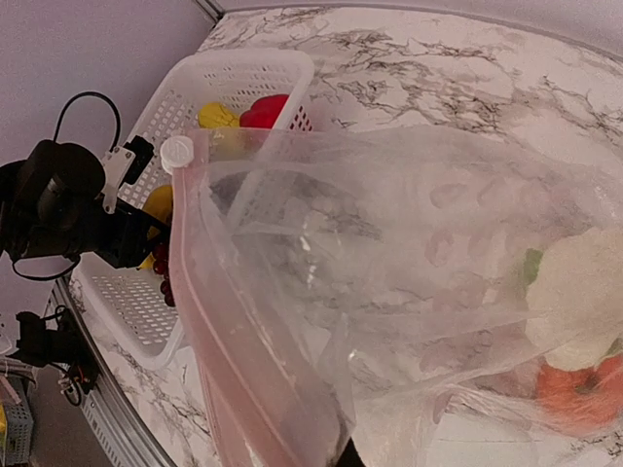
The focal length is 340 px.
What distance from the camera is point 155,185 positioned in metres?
0.46

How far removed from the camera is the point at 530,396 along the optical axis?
21.8 cm

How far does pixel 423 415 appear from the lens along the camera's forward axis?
25.6 centimetres

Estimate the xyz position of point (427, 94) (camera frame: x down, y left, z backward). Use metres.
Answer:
(-0.154, -0.141, -0.342)

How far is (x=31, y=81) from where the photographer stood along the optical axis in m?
0.45

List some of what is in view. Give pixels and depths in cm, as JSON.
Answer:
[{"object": "white slider", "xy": [176, 153], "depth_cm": 13.6}, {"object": "zip-top bag", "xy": [408, 253], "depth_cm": 29.7}]

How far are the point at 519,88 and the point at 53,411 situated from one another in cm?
99.6

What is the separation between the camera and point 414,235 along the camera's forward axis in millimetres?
298

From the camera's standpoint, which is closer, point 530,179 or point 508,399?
point 508,399

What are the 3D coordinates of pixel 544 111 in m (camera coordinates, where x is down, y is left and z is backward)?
(-0.124, -0.250, -0.271)

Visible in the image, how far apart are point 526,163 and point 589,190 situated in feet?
0.23

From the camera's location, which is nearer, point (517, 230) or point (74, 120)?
point (517, 230)

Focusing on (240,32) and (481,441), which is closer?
(481,441)

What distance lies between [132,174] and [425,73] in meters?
0.36

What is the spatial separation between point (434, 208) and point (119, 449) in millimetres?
569

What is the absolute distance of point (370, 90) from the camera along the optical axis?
380mm

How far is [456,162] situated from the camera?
11.71 inches

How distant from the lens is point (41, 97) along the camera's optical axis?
0.48 metres
